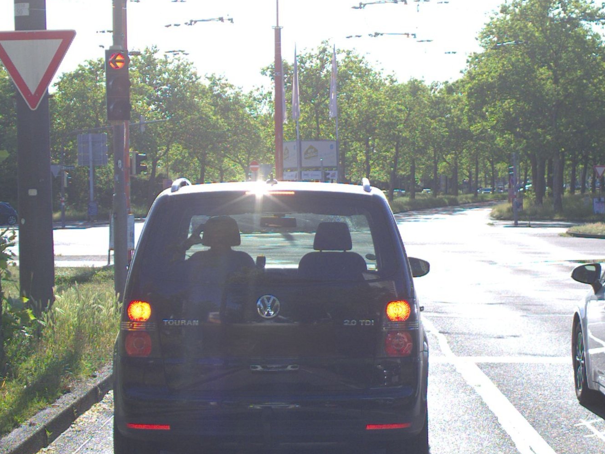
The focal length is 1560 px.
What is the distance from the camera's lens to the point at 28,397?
34.7 feet

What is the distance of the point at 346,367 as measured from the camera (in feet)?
26.2

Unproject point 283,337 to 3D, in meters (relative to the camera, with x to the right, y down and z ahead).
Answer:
(-0.10, 0.56, 8.03)

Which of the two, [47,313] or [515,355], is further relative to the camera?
[515,355]

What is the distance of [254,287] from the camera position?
32.0ft

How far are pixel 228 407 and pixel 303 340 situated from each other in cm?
52

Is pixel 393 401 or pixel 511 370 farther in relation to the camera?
pixel 511 370

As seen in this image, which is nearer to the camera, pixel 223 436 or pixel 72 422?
pixel 223 436

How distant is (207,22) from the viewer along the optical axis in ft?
109

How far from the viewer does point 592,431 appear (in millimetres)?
10348

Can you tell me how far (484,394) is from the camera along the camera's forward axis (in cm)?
1240

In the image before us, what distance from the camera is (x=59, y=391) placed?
36.7ft

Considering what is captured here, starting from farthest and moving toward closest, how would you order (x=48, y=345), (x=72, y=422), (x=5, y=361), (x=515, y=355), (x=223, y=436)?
(x=515, y=355), (x=48, y=345), (x=5, y=361), (x=72, y=422), (x=223, y=436)

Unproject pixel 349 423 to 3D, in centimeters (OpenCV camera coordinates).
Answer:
(24, 98, 790)

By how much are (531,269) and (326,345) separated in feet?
91.1

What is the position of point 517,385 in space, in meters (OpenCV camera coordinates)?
(1.79, 1.31, 13.01)

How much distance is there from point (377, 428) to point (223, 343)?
0.93 meters

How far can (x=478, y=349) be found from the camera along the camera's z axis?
16111 mm

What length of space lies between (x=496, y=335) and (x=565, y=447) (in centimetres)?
837

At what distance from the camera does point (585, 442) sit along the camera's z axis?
992 centimetres

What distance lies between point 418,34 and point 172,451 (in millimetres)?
28583

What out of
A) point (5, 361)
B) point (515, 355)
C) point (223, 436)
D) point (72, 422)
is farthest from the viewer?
point (515, 355)

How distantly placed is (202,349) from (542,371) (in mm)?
6696
